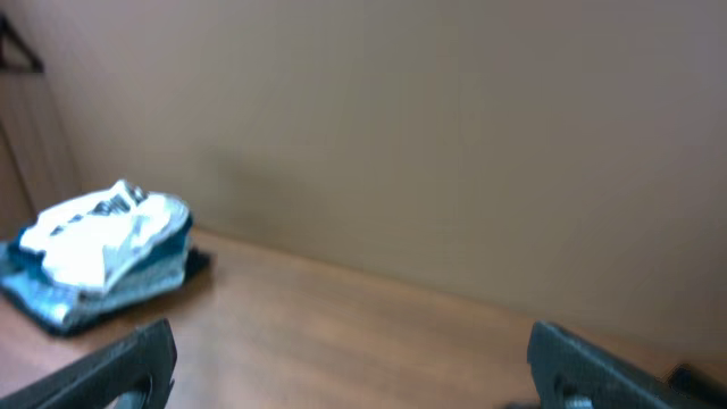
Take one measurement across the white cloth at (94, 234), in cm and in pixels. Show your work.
Real span ≈ 19.2 cm
Edge pixels: (48, 275), (144, 191)
Span in pixels = √((144 - 48)² + (275 - 191)²) = 128 px
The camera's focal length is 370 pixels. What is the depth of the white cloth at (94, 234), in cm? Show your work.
Depth = focal length · real span / span in pixels = 370 · 19.2 / 128 = 55.5 cm
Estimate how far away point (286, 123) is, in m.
0.638
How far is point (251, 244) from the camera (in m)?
0.776
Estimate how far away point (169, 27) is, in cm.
65.2
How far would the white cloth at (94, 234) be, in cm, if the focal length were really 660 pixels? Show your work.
Depth = focal length · real span / span in pixels = 660 · 19.2 / 128 = 99.0 cm
